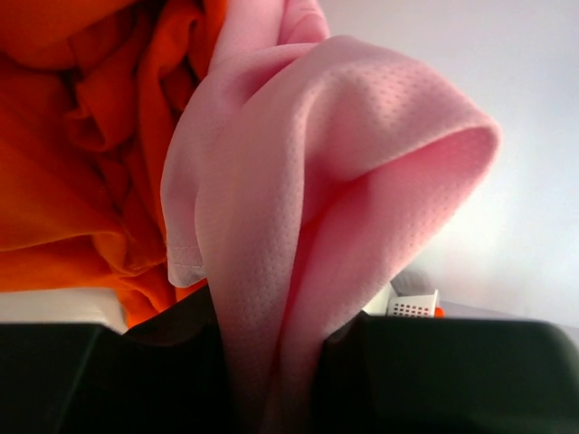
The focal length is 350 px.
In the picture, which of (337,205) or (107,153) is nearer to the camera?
(337,205)

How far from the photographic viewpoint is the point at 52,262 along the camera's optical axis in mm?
121

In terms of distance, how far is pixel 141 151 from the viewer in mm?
128

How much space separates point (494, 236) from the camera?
520 mm

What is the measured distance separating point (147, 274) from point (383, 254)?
113 mm

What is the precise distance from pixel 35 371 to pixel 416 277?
892 mm

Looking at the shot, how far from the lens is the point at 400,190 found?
0.241 feet

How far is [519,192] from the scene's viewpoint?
39.2 cm

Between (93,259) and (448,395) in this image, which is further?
(93,259)

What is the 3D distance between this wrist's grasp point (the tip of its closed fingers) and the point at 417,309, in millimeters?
728

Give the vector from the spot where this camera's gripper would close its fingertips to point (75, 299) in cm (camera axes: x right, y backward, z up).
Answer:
(-8.7, -0.4, -1.7)

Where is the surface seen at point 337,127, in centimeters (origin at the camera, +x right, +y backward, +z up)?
(1.1, -7.4, 2.0)

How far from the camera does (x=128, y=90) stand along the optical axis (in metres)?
0.125

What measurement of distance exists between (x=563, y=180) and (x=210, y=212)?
1.319 ft

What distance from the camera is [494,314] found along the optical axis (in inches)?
37.69

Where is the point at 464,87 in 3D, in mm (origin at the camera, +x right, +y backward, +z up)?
(142, -278, 108)

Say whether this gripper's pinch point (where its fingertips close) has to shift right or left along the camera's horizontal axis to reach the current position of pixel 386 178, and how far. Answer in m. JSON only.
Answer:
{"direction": "right", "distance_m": 0.027}

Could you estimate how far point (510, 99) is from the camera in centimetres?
27.7

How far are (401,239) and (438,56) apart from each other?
0.242 metres

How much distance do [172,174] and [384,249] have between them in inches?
2.40

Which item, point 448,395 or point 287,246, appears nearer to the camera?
point 448,395

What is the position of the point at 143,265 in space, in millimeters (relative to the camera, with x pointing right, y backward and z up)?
(-56, -139, -17)

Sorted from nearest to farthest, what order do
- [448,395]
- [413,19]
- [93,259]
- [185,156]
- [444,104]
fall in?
[448,395] < [444,104] < [185,156] < [93,259] < [413,19]

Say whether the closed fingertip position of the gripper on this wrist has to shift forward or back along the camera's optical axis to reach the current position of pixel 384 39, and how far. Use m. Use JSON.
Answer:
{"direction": "forward", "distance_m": 0.110}

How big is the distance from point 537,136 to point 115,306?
0.351 metres

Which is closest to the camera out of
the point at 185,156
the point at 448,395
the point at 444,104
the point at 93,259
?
the point at 448,395

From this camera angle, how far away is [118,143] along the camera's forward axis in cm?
12.9
